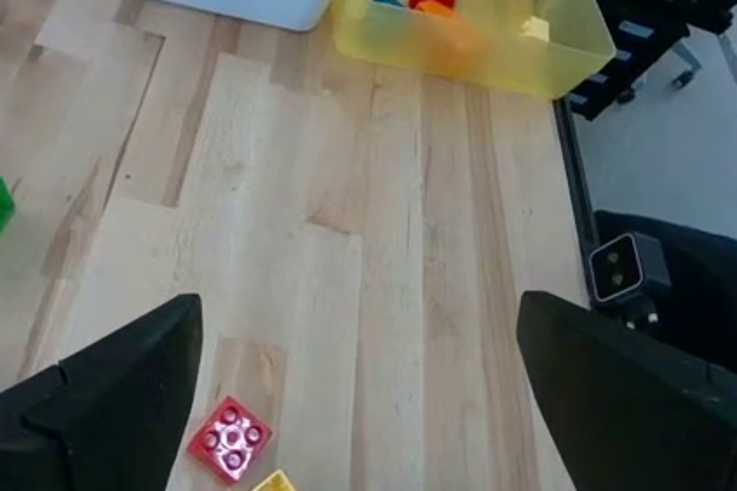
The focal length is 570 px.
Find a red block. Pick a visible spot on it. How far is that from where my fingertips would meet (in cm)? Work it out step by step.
Where the fingertips would meet: pixel (367, 314), depth ~ 11.0 cm
Red block: pixel (230, 437), depth ~ 29.6 cm
Ahead = object depth - fingertip depth = 29.6 - 11.0 = 18.6 cm
Right of the fingertips ~ -5.4 cm
Down from the fingertips ~ 9.8 cm
Distance = sqrt(ahead**2 + right**2 + down**2) = sqrt(18.6**2 + (-5.4)**2 + 9.8**2) = 21.7 cm
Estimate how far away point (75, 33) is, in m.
0.428
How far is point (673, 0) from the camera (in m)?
0.699
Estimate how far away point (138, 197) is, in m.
0.372
